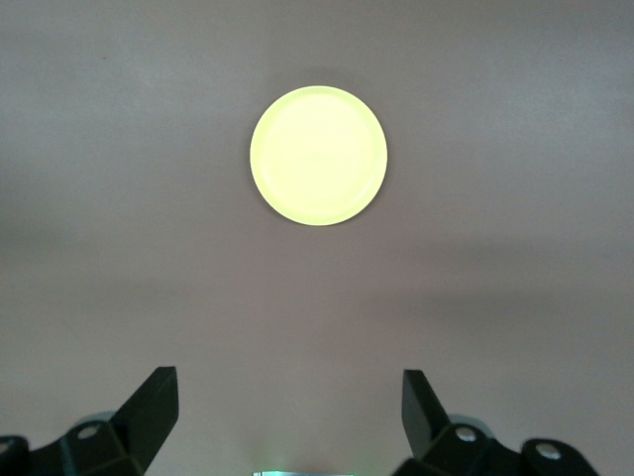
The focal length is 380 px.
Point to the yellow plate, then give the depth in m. column 318, row 156, 0.527 meters
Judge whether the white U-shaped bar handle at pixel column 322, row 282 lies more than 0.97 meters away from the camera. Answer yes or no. This photo doesn't show any white U-shaped bar handle.
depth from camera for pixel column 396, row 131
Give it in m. 0.522 meters
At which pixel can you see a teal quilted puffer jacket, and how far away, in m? This photo doesn't show any teal quilted puffer jacket.
